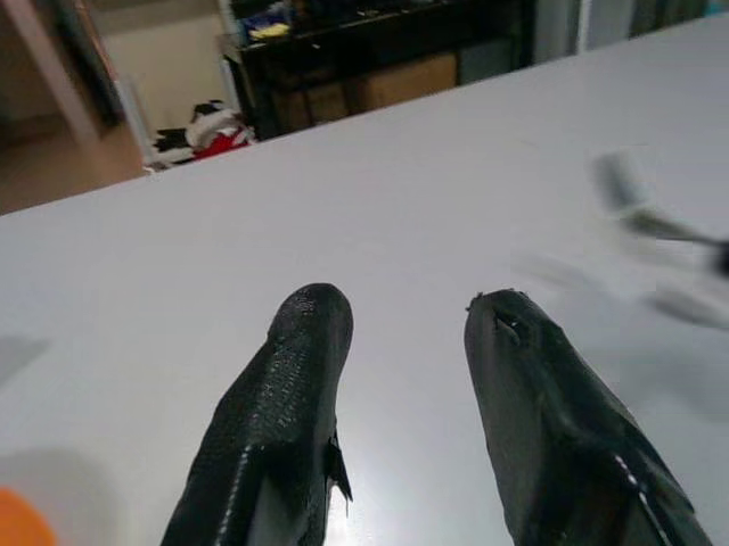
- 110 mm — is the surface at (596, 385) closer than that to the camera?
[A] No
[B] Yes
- [B] Yes
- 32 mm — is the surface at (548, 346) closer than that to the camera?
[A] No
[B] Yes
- [A] No
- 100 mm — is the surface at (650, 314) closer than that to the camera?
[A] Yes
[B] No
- [B] No
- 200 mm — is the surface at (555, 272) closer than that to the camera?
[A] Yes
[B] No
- [B] No
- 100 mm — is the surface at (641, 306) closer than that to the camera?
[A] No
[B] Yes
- [A] No
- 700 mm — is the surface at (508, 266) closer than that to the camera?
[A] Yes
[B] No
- [A] Yes
